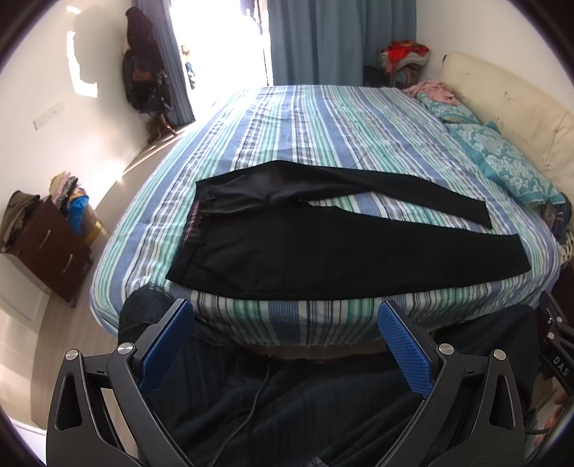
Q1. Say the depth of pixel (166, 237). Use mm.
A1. 507

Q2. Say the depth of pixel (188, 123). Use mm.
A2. 2434

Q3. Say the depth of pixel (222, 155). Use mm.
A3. 769

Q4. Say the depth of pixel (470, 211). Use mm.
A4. 495

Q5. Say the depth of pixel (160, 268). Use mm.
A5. 447

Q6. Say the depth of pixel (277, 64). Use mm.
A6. 1927

